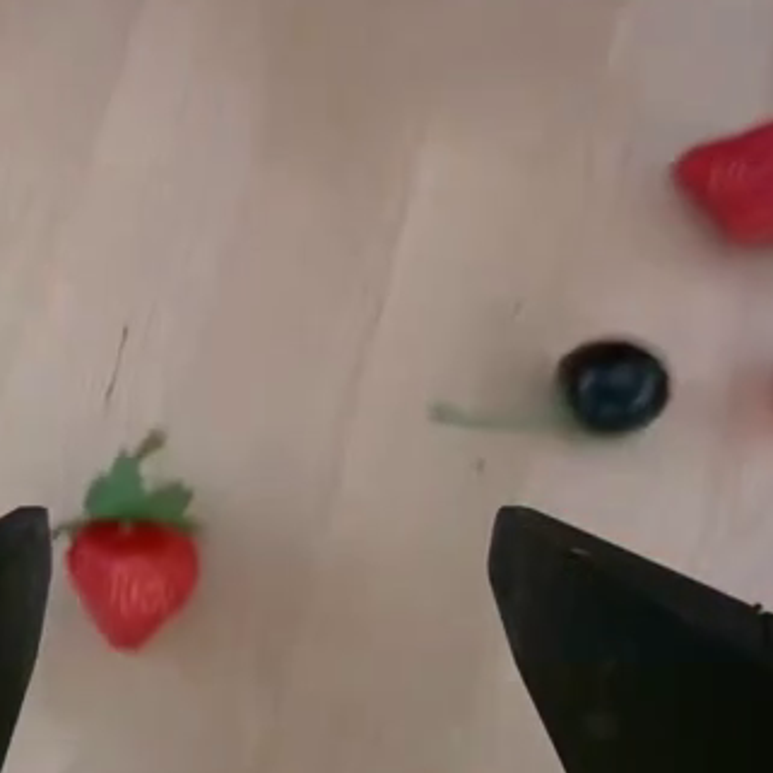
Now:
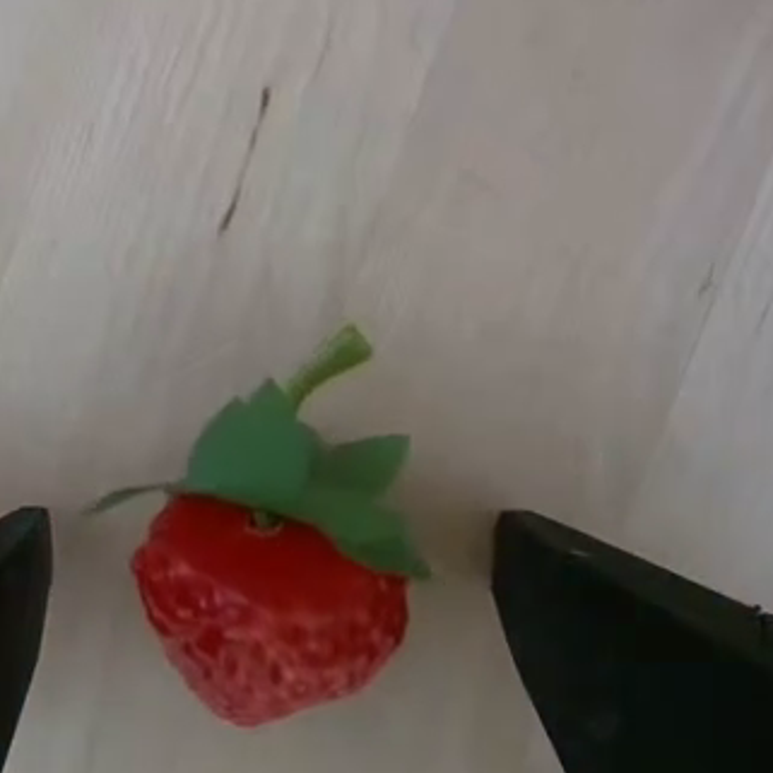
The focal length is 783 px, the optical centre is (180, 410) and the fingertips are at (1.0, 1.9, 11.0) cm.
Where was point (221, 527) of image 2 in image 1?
[107, 533]
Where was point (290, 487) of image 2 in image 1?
[137, 505]
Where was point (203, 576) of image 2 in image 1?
[99, 558]
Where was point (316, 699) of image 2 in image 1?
[160, 621]
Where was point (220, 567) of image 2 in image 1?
[107, 552]
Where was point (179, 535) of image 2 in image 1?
[86, 540]
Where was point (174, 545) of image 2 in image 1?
[84, 545]
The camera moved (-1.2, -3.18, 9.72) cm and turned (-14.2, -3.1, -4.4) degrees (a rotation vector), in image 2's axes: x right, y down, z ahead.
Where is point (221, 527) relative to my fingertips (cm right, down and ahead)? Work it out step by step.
In image 1: (107, 533)
Lens distortion: small
With the camera's turn undone = (107, 533) rotated by (14.2, 3.1, 4.4) degrees = (148, 334)
Parallax in y = 334 - 527 = -193 px
Pixels from centre = 334 - 410 = -76 px
Depth = (focal length * move down - pixels from centre * move ahead) / parallax = (783 * (-3.18) - (-76) * 9.72) / (-193) = (-2489.94 - (-738.72)) / (-193) = -1751.22 / (-193) = 9.1 cm
Right of the camera = (x - centre x) * depth / focal length = (221 - 180) * 9.1 / 783 = 0.5 cm
Down from the camera = (y - centre y) * depth / focal length = (527 - 410) * 9.1 / 783 = 1.4 cm
Offset = (right, down, depth) - fingertips = (0.5, 1.4, 9.1) - (1.0, 1.9, 11.0) = (-0.5, -0.5, -1.9) cm
If I closed now, would that point be between the fingertips? maybe
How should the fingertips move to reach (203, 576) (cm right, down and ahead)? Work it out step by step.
In image 1: (99, 558)
Lens distortion: small
With the camera's turn undone = (99, 558) rotated by (14.2, 3.1, 4.4) degrees = (139, 357)
Parallax in y = 357 - 576 = -219 px
Pixels from centre = 357 - 410 = -53 px
Depth = (focal length * move down - pixels from centre * move ahead) / parallax = (783 * (-3.18) - (-53) * 9.72) / (-219) = (-2489.94 - (-515.16)) / (-219) = -1974.78 / (-219) = 9.0 cm
Right of the camera = (x - centre x) * depth / focal length = (203 - 180) * 9.0 / 783 = 0.3 cm
Down from the camera = (y - centre y) * depth / focal length = (576 - 410) * 9.0 / 783 = 1.9 cm
Offset = (right, down, depth) - fingertips = (0.3, 1.9, 9.0) - (1.0, 1.9, 11.0) = (-0.7, 0.0, -2.0) cm
If I closed now, would that point be between the fingertips? yes
